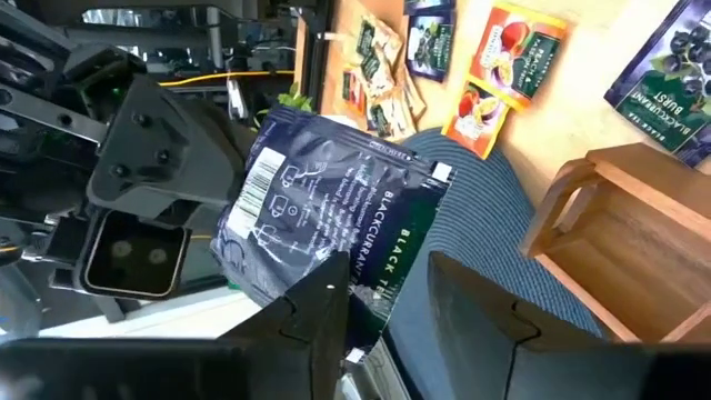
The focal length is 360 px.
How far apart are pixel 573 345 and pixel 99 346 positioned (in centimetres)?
6.3

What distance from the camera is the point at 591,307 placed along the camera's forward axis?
0.669 feet

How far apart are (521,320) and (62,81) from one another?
198mm

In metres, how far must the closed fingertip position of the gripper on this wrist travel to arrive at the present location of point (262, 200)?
0.048

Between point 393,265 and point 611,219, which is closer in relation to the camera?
point 393,265

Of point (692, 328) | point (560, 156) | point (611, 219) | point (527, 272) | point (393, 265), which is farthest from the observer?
point (527, 272)

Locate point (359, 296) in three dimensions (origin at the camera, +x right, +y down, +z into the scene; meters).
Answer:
(0.000, 0.027, 0.105)

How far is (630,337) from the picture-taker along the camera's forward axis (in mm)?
187

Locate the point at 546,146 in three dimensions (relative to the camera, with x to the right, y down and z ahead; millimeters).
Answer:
(142, -44, 272)

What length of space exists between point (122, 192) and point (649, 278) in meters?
0.284

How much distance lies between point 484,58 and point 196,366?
33.0cm

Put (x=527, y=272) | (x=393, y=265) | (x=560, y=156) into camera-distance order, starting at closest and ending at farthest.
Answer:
(x=393, y=265) → (x=560, y=156) → (x=527, y=272)

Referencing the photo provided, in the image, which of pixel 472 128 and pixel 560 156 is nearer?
pixel 560 156

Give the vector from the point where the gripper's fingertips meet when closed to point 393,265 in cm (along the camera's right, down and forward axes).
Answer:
(0.0, -0.2, -0.7)

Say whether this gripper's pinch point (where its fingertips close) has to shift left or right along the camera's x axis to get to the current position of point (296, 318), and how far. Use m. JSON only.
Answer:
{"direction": "left", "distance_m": 0.021}

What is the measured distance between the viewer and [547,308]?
0.286 metres

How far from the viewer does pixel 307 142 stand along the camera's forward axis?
115 mm

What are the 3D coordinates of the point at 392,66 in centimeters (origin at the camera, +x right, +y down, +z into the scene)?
(4.1, -16.5, 43.1)

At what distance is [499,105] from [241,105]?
1654mm

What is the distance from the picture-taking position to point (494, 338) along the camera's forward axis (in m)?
0.068

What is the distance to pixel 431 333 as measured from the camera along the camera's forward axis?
46.0 centimetres

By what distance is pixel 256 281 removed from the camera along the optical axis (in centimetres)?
11.8

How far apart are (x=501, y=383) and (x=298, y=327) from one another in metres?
0.039

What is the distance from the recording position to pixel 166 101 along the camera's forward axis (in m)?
0.157

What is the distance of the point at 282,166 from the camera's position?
0.118 m

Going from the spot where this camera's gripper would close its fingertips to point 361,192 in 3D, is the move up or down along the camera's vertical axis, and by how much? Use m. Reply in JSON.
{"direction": "up", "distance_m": 0.022}
